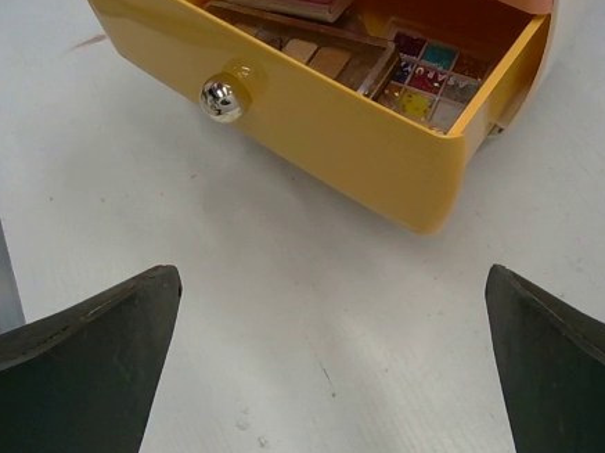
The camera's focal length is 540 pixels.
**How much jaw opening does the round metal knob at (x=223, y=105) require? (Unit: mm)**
approx. 21 mm

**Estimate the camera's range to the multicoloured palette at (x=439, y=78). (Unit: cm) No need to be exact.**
approx. 29 cm

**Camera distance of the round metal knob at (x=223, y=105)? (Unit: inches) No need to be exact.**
approx. 10 in

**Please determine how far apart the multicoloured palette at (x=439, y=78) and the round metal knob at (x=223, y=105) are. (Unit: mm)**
approx. 118 mm

